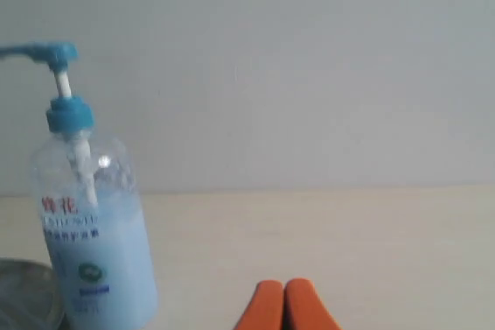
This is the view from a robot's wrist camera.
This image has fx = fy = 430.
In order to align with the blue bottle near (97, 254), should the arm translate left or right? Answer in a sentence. To grasp the blue bottle near (97, 254), the jaws have to slide left.
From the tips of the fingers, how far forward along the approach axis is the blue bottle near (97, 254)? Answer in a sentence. The fingertips would draw level with the blue bottle near (97, 254) after a forward move of 0.235 m.
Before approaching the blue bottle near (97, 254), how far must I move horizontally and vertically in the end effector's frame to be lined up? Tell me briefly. Move 0.155 m to the left and 0.105 m down.
